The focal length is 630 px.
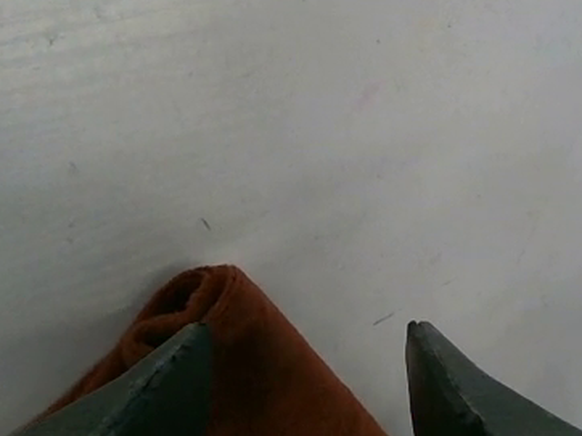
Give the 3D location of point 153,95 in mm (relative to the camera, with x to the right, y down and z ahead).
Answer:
(-39, -35, 183)

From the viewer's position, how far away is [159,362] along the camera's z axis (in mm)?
115

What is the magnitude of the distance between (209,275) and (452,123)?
0.386ft

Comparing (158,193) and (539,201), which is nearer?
(158,193)

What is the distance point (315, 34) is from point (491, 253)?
12.3 centimetres

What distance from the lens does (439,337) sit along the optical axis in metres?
0.13

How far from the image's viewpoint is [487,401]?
9.2 centimetres

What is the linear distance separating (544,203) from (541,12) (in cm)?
8.4

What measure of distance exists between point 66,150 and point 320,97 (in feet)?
0.27

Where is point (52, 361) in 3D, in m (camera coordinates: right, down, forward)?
(-0.065, 0.039, 0.177)

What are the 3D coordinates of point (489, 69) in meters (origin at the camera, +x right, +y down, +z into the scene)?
(0.081, -0.060, 0.250)

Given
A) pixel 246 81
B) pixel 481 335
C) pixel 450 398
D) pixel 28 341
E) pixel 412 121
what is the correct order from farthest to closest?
pixel 481 335
pixel 412 121
pixel 246 81
pixel 28 341
pixel 450 398

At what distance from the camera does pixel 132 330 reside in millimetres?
181

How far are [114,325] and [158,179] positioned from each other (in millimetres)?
44

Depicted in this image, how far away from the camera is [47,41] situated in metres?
0.17

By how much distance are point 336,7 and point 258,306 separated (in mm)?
103

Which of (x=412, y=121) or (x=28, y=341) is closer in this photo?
(x=28, y=341)

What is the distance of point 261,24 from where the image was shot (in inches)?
7.74

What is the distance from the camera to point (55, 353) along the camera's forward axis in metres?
0.18

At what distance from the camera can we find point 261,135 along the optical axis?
201 mm

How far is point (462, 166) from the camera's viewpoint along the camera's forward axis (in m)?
0.25

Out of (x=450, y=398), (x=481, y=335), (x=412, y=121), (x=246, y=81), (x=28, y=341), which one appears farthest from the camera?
(x=481, y=335)

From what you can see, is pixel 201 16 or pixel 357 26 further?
pixel 357 26
